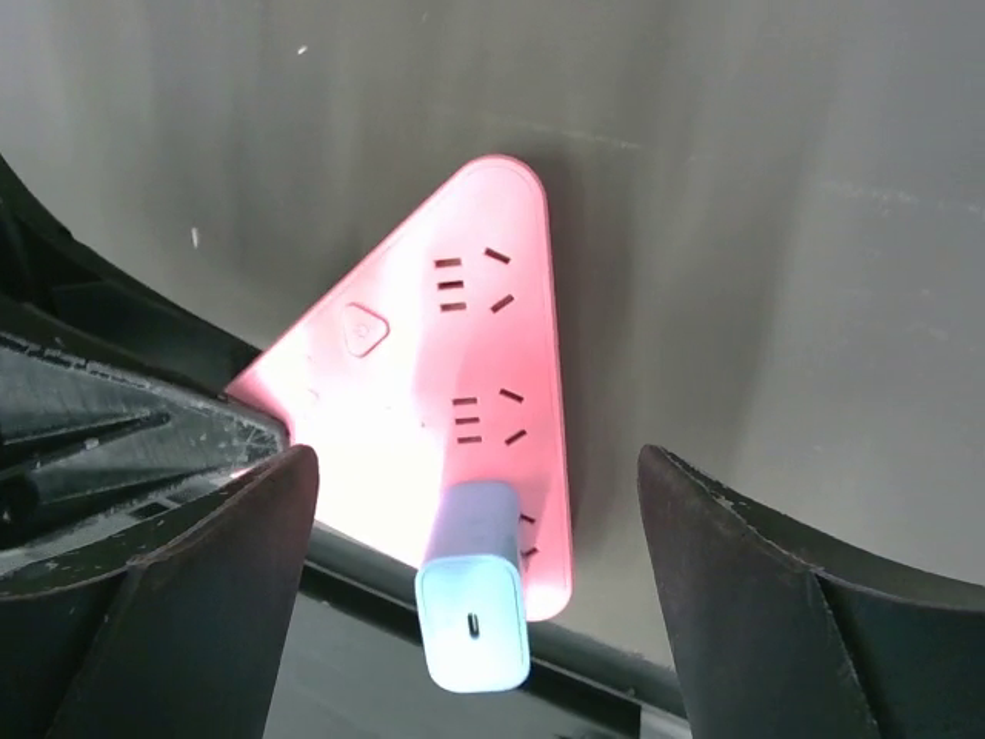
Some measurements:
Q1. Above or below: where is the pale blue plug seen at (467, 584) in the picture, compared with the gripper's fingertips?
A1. below

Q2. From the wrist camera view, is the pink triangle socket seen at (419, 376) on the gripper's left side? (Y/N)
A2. Y

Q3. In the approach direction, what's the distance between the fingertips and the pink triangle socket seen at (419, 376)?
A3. 35 millimetres

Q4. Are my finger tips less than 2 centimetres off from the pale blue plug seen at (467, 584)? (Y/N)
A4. N

